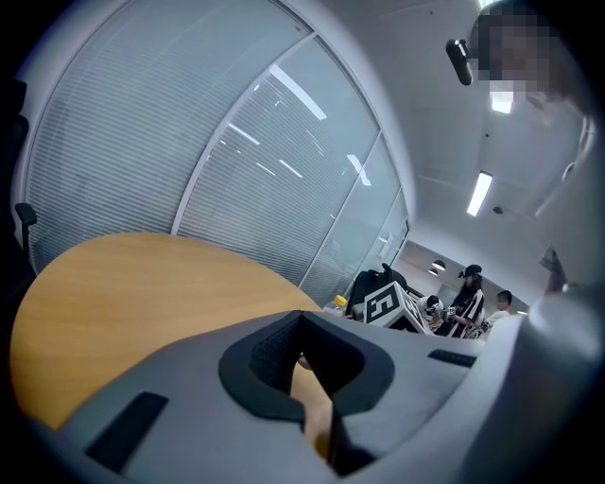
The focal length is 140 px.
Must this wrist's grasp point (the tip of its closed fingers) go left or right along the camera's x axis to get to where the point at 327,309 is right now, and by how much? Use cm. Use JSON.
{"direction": "right", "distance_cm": 8.5}

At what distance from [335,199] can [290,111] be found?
769mm

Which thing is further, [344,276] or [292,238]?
[344,276]

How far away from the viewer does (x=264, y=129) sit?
26.14 inches

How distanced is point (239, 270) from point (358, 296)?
2.064 feet

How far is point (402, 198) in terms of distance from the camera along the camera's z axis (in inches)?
85.38

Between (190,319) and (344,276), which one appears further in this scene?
(344,276)

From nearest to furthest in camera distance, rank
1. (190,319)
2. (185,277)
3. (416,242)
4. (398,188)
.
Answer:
(190,319) < (185,277) < (398,188) < (416,242)

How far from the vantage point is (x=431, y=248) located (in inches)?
117.94

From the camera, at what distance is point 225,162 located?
2.081ft

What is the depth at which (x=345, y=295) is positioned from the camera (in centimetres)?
227.1

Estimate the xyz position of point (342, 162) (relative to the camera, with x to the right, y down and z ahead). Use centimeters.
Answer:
(34.5, -68.4, 108.2)

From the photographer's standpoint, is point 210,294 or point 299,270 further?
point 299,270

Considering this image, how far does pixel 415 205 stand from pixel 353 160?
275.8 cm

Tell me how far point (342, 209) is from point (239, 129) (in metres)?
1.051

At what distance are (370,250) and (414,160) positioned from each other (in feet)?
6.066

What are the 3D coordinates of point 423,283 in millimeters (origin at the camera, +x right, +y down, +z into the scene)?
(4060, 1335, 3842)

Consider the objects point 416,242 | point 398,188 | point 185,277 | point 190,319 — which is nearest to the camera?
point 190,319

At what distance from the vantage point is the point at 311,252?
131.8cm

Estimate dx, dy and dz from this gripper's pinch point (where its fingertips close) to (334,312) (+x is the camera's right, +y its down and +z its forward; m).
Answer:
(0.107, 0.191, 0.358)

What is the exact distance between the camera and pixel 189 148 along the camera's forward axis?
1.638 feet

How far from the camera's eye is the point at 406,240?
3424 mm

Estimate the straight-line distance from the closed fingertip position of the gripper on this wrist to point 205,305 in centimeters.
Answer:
38.8

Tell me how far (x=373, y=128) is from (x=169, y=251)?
6.127 ft

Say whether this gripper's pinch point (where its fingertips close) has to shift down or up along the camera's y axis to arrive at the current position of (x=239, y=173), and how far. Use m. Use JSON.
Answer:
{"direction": "up", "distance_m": 0.438}

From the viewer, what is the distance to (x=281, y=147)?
30.25 inches

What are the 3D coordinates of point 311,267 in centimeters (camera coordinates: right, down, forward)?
(9.8, 23.5, 139.4)
